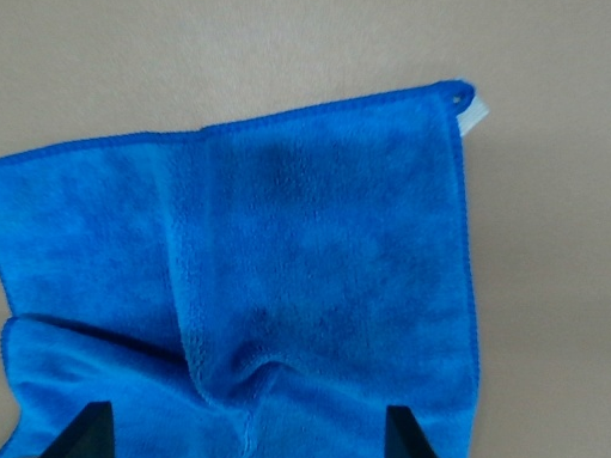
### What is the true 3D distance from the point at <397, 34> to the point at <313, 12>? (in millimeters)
39 millimeters

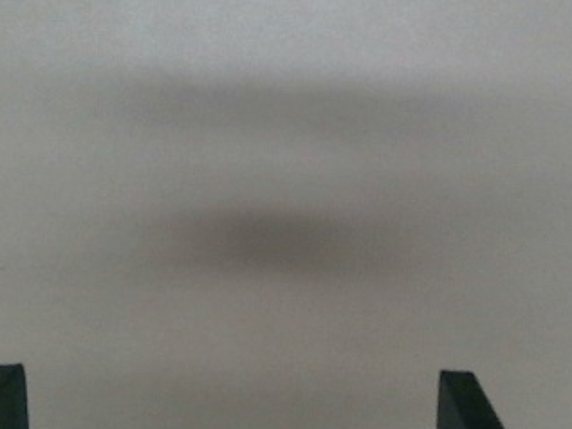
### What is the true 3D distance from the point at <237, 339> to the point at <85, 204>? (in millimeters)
127 millimeters

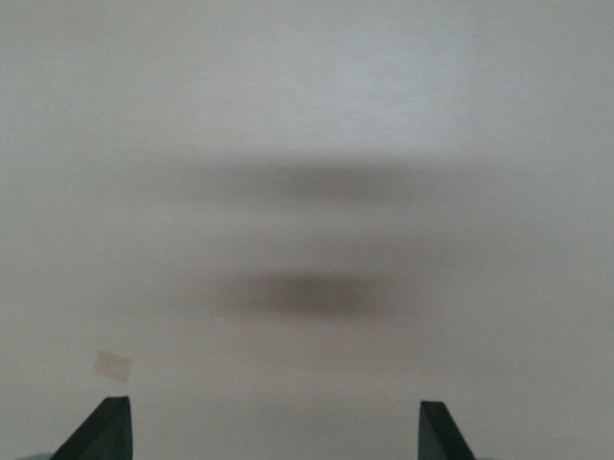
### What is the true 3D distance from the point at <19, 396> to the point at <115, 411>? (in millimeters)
358 millimeters

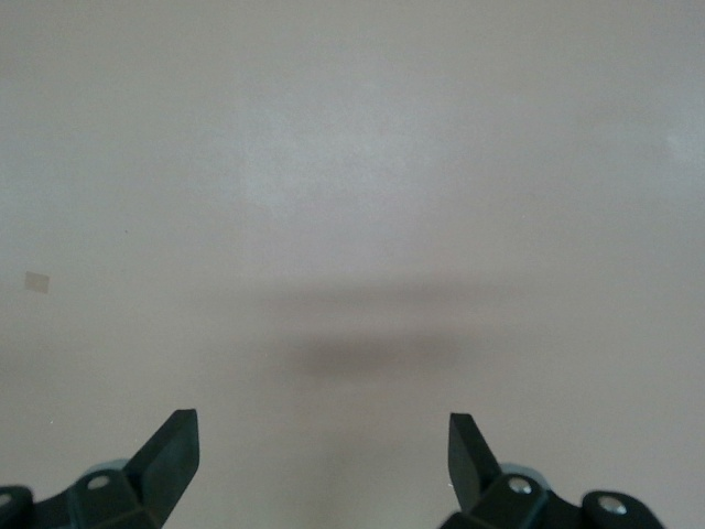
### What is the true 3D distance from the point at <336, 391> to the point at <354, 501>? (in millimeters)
167 millimeters

